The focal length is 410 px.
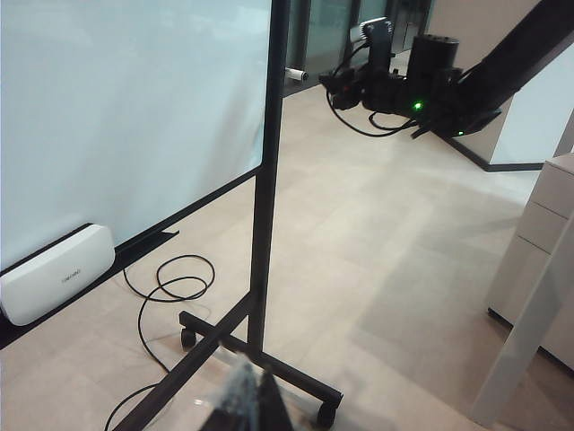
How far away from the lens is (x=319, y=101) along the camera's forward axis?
11.960 feet

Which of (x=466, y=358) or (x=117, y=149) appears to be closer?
(x=117, y=149)

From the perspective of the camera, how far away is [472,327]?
1400 millimetres

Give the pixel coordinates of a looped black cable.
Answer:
(166,283)

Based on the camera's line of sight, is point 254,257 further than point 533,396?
No

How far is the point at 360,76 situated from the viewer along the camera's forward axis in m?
0.63

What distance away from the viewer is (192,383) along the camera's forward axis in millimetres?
1137

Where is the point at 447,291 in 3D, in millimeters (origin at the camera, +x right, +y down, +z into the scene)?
(581, 284, 1551)

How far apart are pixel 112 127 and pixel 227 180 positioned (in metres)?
0.27

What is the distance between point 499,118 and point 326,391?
210.4 cm

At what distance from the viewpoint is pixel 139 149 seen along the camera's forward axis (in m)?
0.51

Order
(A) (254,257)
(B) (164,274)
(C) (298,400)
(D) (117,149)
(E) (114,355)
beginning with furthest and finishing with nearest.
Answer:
(B) (164,274), (E) (114,355), (C) (298,400), (A) (254,257), (D) (117,149)

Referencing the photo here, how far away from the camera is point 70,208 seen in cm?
45.3

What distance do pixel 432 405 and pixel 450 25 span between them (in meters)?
2.54

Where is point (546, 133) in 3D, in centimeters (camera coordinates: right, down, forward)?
(150.9, -49.9, 245.1)

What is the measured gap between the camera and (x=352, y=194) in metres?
2.18

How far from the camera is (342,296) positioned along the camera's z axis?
1.48 meters

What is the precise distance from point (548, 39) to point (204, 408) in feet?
3.52
